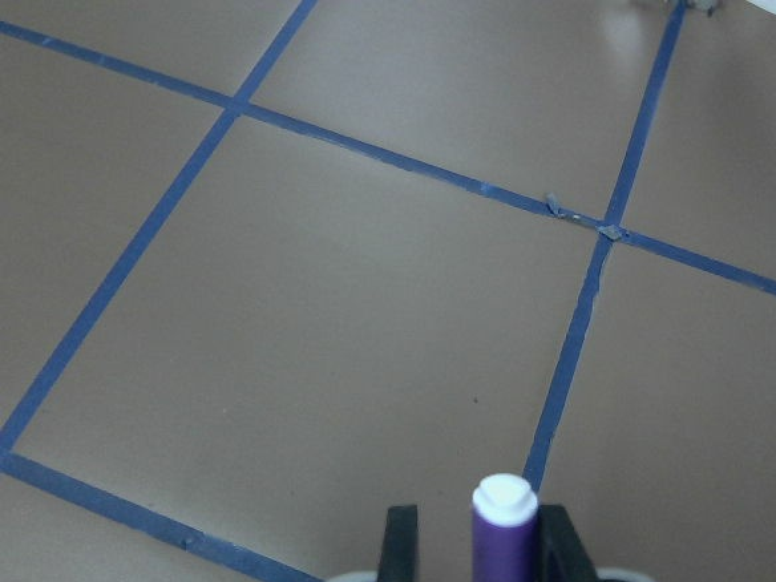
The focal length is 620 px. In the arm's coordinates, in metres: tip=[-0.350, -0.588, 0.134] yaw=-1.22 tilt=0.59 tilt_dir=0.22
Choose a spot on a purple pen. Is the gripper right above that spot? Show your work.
Purple pen: pixel (504, 566)
Where the gripper would land: (476, 542)
Offset right in the image ≈ 0.005 m
Offset up in the image ≈ -0.006 m
Image right, in the arm's axes = (cos(yaw), sin(yaw)) = (cos(-1.22), sin(-1.22)) = (0.344, -0.939)
Image up, in the arm's axes = (-sin(yaw), cos(yaw)) = (0.939, 0.344)
Move = offset right × image right + offset up × image up = 0.005 × (0.344, -0.939) + (-0.006) × (0.939, 0.344) = (-0.004, -0.007) m
Goal = tip + move = (-0.350, -0.588) + (-0.004, -0.007) = (-0.354, -0.595) m
Distance to move = √((-0.004)² + (-0.007)²) = 0.008 m
Lined up (within 0.02 m)? 0.008 < 0.02, so yes
